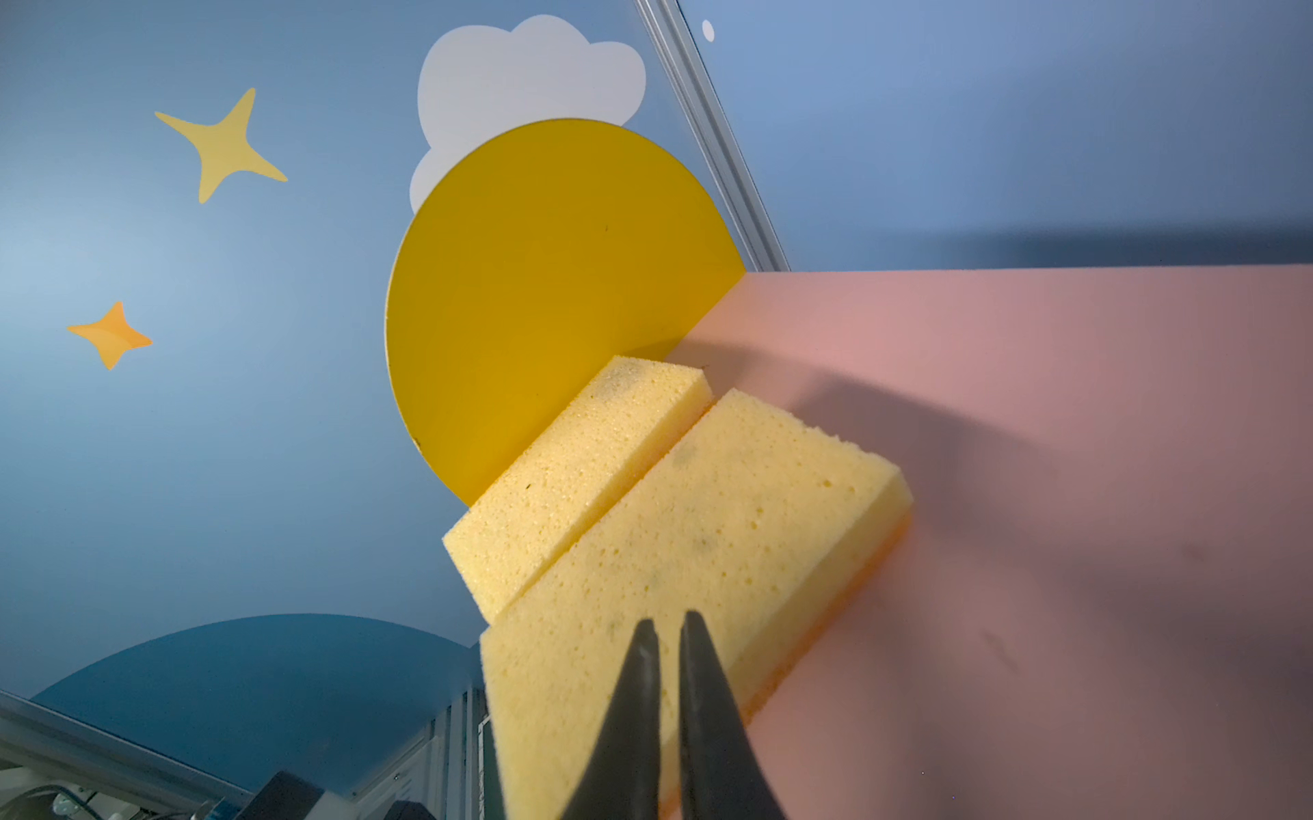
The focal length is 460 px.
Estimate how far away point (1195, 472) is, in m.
0.100
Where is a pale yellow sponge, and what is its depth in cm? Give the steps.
Location: (645, 400)
Opposite edges: (465, 580), (679, 365)
Span in the image = sqrt((679 - 465)^2 + (580 - 365)^2) = 303 px
True span ≈ 11.8 cm
Distance from the camera = focal length * true span / span in the image = 460 * 11.8 / 303 = 17.9 cm
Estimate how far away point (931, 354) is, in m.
0.163
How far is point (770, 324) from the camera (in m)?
0.232
